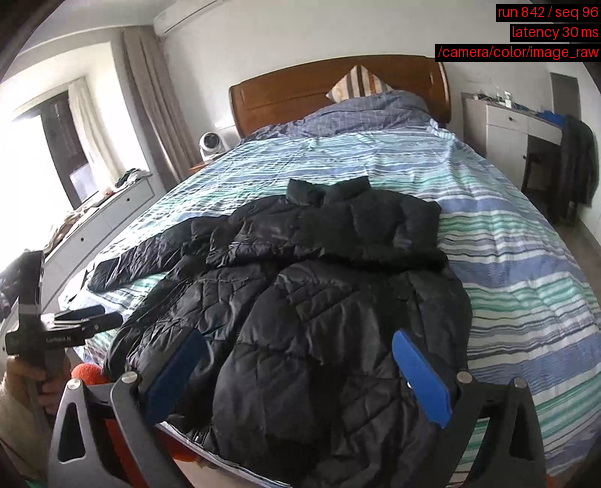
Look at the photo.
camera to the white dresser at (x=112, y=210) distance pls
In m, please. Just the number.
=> 1.58
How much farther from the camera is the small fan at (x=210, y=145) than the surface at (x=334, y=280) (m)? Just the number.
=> 1.68
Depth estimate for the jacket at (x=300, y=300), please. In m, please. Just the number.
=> 0.28
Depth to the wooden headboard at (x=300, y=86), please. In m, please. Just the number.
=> 1.46
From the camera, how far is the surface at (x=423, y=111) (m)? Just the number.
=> 1.17
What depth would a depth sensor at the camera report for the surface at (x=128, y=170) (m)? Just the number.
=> 1.87
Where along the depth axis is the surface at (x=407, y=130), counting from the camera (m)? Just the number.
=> 1.04
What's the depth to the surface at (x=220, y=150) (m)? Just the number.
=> 2.07
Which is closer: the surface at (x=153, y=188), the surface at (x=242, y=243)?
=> surface at (x=242, y=243)
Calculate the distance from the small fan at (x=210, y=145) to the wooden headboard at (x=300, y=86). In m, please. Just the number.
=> 1.04
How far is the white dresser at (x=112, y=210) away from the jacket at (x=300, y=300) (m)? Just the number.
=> 2.18
